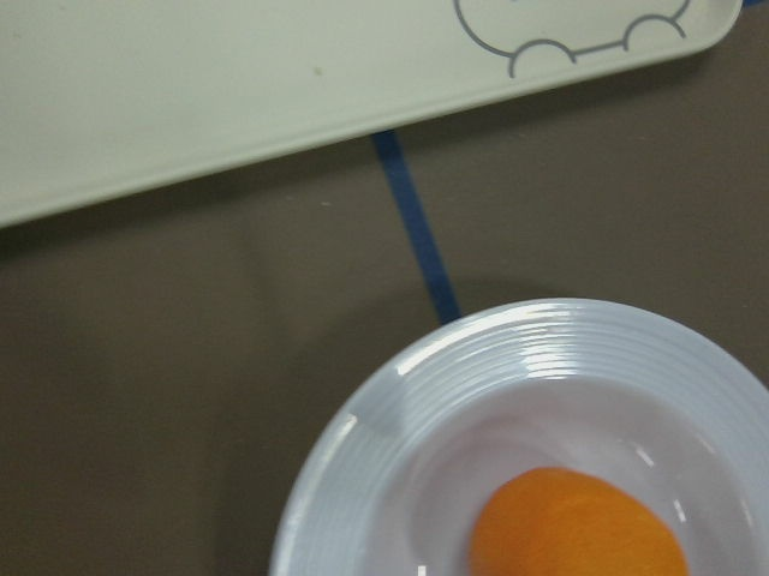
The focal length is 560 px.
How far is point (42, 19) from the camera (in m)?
0.20
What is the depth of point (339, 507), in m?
0.18
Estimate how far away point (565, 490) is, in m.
0.19
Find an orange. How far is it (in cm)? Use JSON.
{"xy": [556, 521], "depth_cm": 18.0}
